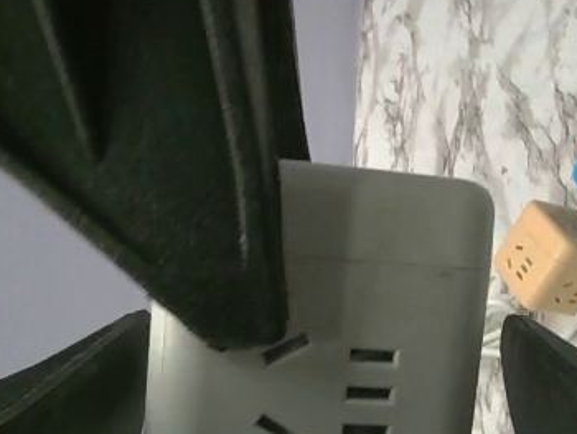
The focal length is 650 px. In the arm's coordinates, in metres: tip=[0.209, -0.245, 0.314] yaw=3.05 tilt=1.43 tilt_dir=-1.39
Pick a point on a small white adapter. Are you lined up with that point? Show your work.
Small white adapter: pixel (348, 413)
Spot straight below the gripper: right of the picture
Offset right in the picture ~ 0.031 m (measured in the arm's xy plane; from this camera angle, the point appears left of the landing spot)
Offset up in the picture ~ -0.024 m
Picture right, in the arm's axes = (cos(yaw), sin(yaw)) = (cos(3.05), sin(3.05)) = (-0.996, 0.091)
Picture up, in the arm's axes = (-sin(yaw), cos(yaw)) = (-0.091, -0.996)
Move = offset right * picture right + offset up * picture up = 0.031 * (-0.996, 0.091) + (-0.024) * (-0.091, -0.996) = (-0.029, 0.027) m
Target = tip + move = (0.209, -0.245) + (-0.029, 0.027) = (0.180, -0.218) m
Length of the move = sqrt((-0.029)**2 + 0.027**2) = 0.040 m
Lined up (within 0.02 m)? 0.040 >= 0.02, so no
